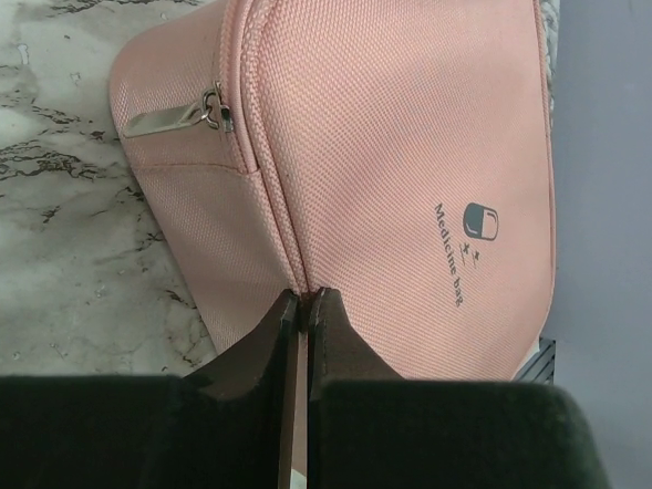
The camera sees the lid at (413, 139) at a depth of 6 inches.
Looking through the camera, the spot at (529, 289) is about 10 inches away.
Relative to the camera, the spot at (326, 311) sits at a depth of 5 inches.
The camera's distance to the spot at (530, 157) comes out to 10 inches.
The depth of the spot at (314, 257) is 5 inches.
